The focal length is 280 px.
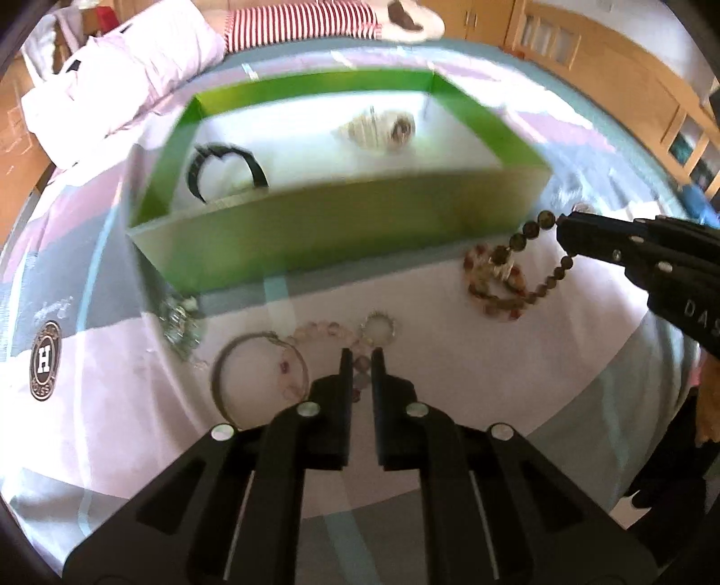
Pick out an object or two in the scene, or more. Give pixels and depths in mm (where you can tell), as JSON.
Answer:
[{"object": "black band", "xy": [225, 171]}, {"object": "reddish bead bracelet", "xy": [495, 288]}, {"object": "small spiked ring", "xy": [380, 326]}, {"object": "bed", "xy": [450, 360], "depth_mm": 157}, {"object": "pink bead strand", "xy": [324, 328]}, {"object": "green box", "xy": [315, 243], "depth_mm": 159}]

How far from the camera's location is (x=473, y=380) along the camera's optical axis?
15.0 centimetres

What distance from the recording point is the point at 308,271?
0.595ft

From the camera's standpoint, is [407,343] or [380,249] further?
[380,249]

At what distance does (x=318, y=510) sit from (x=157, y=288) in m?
0.18

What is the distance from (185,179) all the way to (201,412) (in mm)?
180

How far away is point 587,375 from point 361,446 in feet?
0.57

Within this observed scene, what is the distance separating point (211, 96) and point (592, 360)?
426 mm

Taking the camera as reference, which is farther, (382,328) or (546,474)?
(382,328)

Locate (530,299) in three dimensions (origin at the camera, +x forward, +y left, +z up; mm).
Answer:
(177, -126, -9)

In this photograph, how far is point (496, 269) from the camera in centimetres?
18.7

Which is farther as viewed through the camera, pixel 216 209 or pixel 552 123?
pixel 552 123

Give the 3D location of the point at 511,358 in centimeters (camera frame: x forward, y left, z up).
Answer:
(15.8, -9.9, -4.7)

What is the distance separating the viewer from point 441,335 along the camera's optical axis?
6.46 inches

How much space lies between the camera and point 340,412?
7.9cm

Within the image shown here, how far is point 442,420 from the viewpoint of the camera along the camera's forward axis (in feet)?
0.24

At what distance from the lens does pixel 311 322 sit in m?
0.16

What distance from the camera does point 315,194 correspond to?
126 mm
